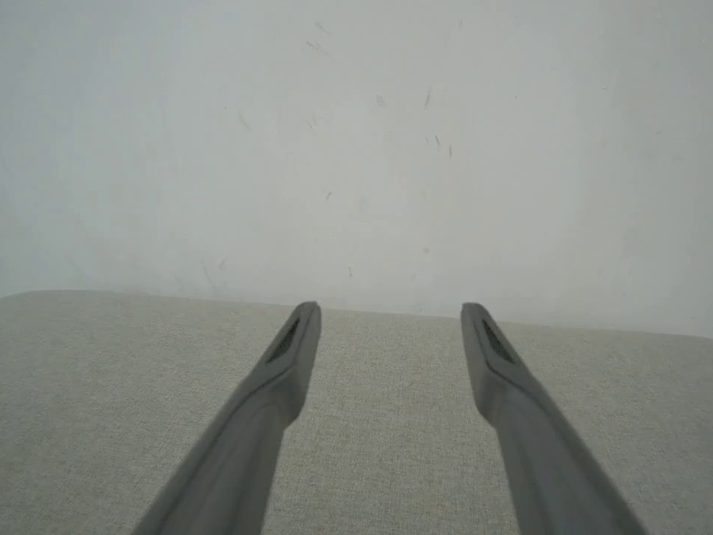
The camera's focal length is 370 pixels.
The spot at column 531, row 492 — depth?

I'd say 5.8 cm.

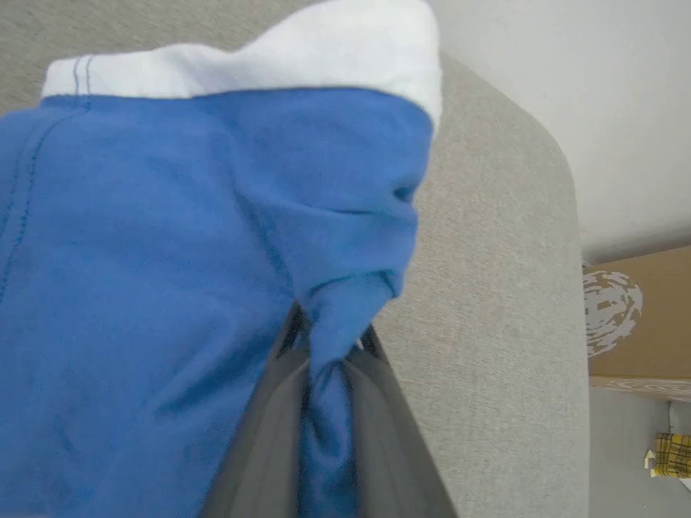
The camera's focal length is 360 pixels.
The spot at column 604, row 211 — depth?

I'd say 63.9 cm.

